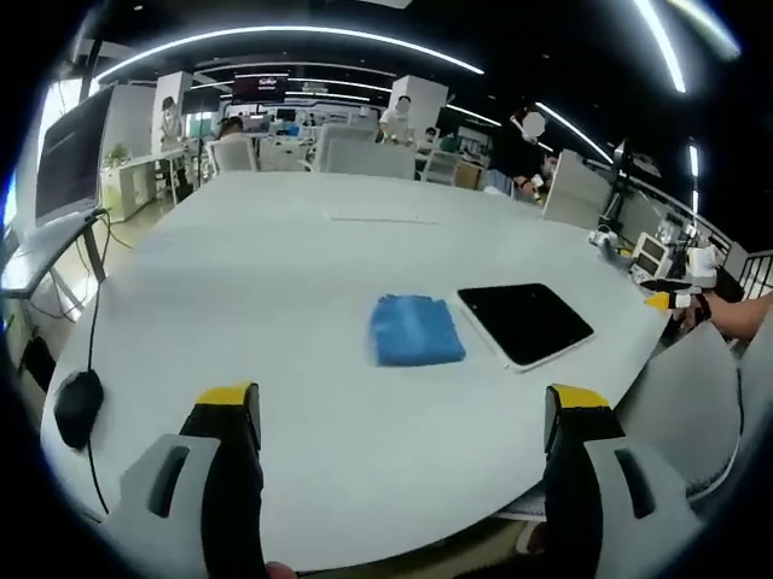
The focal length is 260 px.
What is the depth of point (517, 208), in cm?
121.0
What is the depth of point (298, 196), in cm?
73.1
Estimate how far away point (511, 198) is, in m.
1.452
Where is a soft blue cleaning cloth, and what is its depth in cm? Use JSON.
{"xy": [412, 326], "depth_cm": 28.8}
